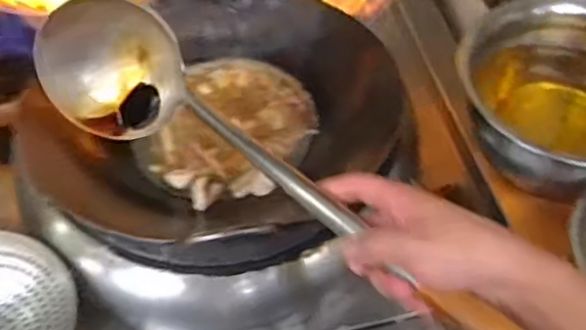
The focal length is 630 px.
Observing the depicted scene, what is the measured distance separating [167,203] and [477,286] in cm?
44.2

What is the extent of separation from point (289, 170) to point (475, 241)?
15.7 centimetres

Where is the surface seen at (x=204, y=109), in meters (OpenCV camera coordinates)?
(-0.078, -0.050, 0.565)

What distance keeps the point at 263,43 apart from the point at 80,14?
0.325m

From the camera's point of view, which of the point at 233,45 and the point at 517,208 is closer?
the point at 517,208

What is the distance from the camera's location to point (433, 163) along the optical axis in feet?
3.337

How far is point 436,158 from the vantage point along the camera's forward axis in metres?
1.012

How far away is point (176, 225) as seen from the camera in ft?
2.450

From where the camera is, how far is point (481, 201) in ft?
2.615

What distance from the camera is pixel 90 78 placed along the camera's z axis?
616mm

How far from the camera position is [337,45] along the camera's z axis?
2.765 ft

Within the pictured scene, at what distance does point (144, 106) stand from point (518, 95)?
0.491 meters

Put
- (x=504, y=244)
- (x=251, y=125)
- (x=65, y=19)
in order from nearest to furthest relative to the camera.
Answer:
(x=504, y=244), (x=65, y=19), (x=251, y=125)

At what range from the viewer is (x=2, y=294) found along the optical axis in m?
0.769

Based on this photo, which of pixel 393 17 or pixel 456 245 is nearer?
pixel 456 245

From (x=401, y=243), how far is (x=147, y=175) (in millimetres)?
431

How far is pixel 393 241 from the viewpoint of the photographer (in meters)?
0.430

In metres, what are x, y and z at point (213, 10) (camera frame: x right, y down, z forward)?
(-0.111, -0.216, 0.888)

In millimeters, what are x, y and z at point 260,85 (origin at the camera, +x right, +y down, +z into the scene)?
(-43, -108, 861)

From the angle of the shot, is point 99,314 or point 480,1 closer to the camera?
point 99,314

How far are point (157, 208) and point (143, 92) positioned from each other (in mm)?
175

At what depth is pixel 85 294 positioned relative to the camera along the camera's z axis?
30.29 inches

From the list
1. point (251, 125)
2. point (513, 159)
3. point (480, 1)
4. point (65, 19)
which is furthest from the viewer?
point (480, 1)
